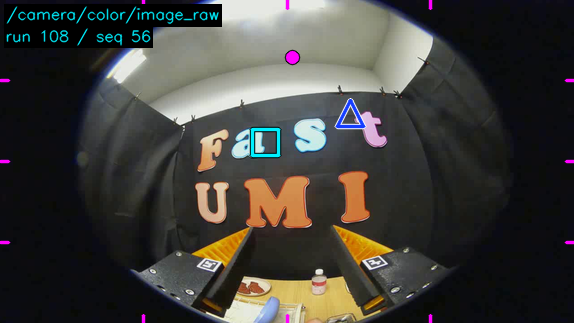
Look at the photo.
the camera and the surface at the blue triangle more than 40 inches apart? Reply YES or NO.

NO.

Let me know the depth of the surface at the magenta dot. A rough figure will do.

About 63 inches.

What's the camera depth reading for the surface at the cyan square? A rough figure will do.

About 34 inches.

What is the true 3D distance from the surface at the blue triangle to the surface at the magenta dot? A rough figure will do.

About 63 inches.

